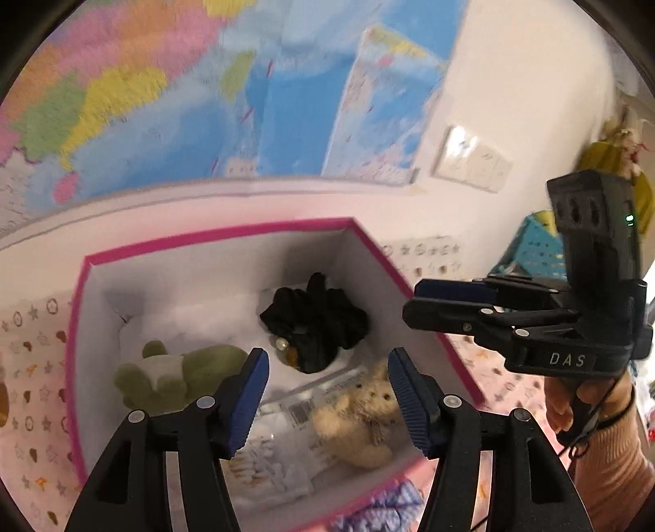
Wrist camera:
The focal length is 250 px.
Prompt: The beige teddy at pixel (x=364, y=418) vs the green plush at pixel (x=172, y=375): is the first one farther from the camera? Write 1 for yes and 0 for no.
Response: 1

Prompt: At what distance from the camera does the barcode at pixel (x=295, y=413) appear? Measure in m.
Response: 0.213 m

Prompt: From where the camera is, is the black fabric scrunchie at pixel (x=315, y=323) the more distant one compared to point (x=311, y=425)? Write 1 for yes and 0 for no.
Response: 1

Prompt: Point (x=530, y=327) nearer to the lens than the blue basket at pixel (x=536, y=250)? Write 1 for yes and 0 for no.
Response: 1

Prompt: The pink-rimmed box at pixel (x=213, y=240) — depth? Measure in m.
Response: 0.219 m

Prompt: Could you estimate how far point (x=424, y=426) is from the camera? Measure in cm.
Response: 6.8 cm

